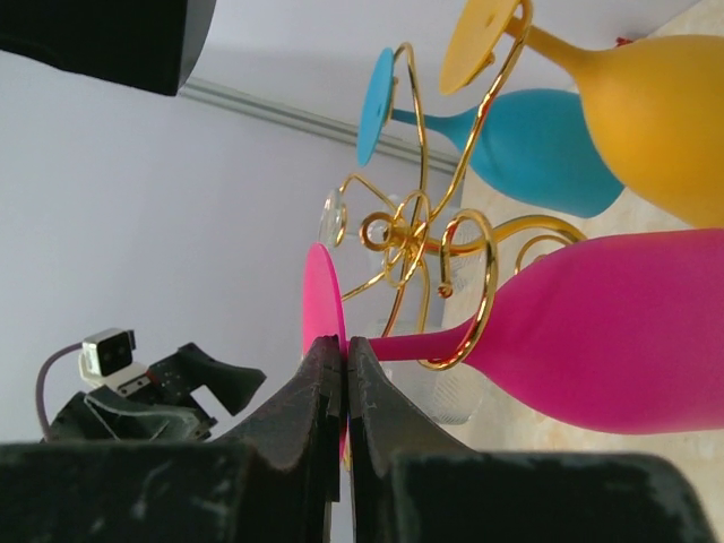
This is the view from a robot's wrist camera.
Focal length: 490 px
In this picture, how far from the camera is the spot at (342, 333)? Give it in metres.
Around 0.137 m.
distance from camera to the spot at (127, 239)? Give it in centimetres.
The spot at (127, 239) sits about 85.2 cm away.
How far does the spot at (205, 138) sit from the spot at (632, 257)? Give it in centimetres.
Around 86.3 cm.
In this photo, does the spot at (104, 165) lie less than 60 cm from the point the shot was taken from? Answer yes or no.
No.
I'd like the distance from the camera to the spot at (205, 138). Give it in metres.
Approximately 0.905 m.
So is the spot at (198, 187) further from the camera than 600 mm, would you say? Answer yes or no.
Yes.
